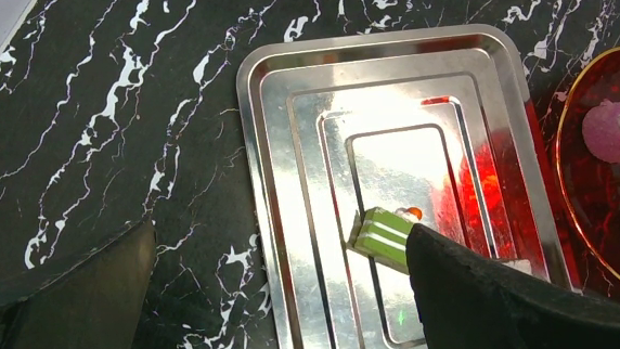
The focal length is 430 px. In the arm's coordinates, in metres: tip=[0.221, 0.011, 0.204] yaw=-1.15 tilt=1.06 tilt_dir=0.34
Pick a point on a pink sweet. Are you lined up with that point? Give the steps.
Pink sweet: at (610, 143)
Where the gripper would land if lowered vertically: (251, 247)
Offset right in the picture ≈ 0.311 m
Offset up in the picture ≈ 0.090 m
Picture right, in the arm's axes = (cos(yaw), sin(yaw)) = (cos(-1.15), sin(-1.15)) = (0.408, -0.913)
Picture up, in the arm's axes = (-sin(yaw), cos(yaw)) = (0.913, 0.408)
Move = offset right * picture right + offset up * picture up = 0.311 * (0.408, -0.913) + 0.090 * (0.913, 0.408) = (0.209, -0.247) m
Target = tip + move = (0.221, 0.011) + (0.209, -0.247) = (0.430, -0.236) m
Distance to move = sqrt(0.209^2 + (-0.247)^2) = 0.324 m
Lined up (within 0.02 m)? 0.324 >= 0.02, so no
